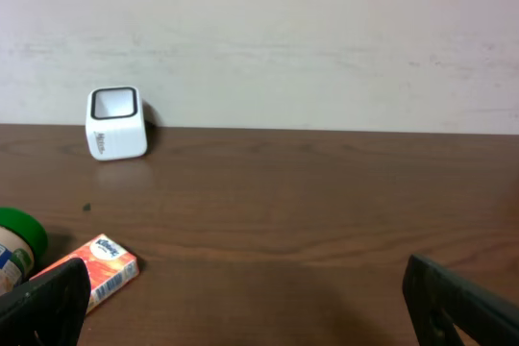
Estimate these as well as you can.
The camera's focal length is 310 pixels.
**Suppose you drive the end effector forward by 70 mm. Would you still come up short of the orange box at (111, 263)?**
yep

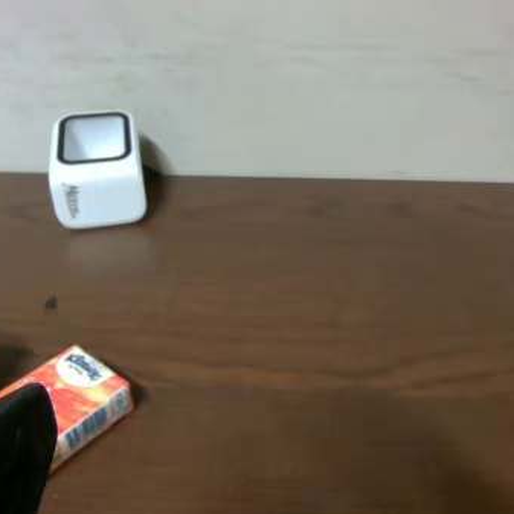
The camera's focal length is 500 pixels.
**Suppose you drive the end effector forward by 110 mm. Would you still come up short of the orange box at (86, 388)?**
yep

